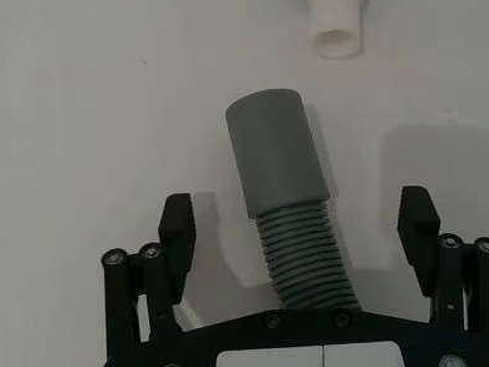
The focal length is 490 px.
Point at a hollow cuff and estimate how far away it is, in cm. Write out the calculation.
Pixel: (275, 154)
Endpoints: (258, 91), (288, 204)
Size in pixels = √((288 - 258)² + (204 - 91)²) = 117 px
Actual size ≈ 4.0 cm
Depth = focal length · actual size / size in pixels = 490 · 4.0 / 117 = 16.8 cm
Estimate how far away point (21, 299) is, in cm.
16.0
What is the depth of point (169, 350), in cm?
10.9
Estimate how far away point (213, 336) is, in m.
0.11
